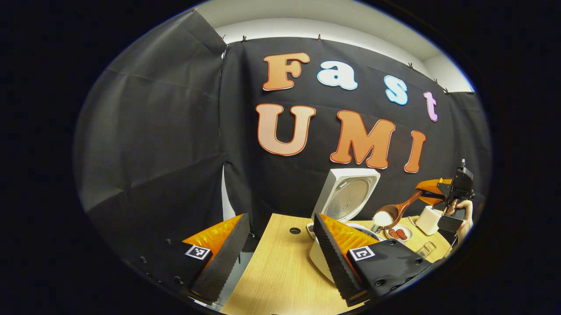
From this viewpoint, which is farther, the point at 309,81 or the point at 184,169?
the point at 309,81

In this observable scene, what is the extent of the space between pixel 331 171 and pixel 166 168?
0.597 m

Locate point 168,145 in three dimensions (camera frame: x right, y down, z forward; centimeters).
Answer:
(-45.8, -6.7, 43.1)

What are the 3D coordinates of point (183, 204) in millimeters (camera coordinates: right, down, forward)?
(-460, 242, 513)

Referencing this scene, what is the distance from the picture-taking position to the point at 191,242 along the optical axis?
0.249ft

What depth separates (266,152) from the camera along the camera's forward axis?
2.694 ft

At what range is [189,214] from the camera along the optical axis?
0.548 metres

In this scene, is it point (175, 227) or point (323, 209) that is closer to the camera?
point (323, 209)

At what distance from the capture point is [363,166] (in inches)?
26.41

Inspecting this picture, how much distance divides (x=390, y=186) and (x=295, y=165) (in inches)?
24.76

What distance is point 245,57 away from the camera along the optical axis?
2.295ft

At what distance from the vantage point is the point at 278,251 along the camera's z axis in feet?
1.480

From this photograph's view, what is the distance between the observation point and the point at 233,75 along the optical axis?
74.3 cm

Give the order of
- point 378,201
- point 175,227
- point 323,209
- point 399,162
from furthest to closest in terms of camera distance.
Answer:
point 378,201
point 399,162
point 175,227
point 323,209

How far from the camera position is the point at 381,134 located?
2.004 ft

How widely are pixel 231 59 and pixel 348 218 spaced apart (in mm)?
1266

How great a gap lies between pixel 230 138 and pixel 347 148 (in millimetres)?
690

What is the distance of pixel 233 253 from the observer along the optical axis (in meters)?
0.087

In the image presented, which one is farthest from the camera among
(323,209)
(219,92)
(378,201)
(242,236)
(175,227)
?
(219,92)

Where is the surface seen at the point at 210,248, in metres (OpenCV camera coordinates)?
(-0.052, 0.075, 0.074)

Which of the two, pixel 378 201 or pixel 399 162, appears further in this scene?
pixel 378 201

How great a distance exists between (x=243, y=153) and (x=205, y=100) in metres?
0.445

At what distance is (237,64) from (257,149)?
72.1 cm
